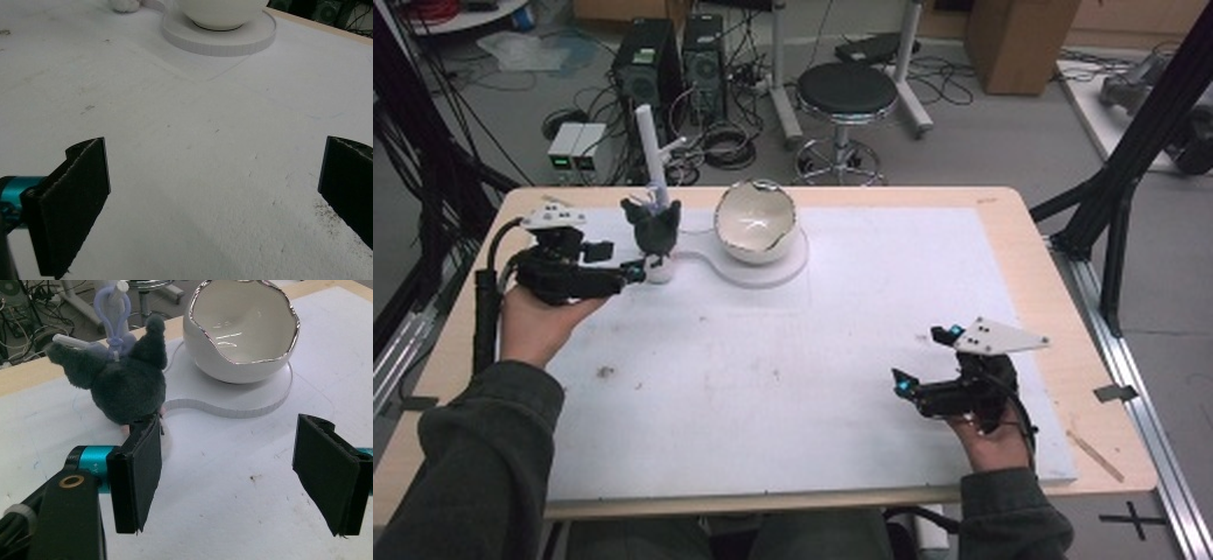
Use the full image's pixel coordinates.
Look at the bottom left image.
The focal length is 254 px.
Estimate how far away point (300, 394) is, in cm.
33.9
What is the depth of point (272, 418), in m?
0.310
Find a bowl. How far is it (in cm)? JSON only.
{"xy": [242, 329], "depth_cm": 34.4}
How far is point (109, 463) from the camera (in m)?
0.072
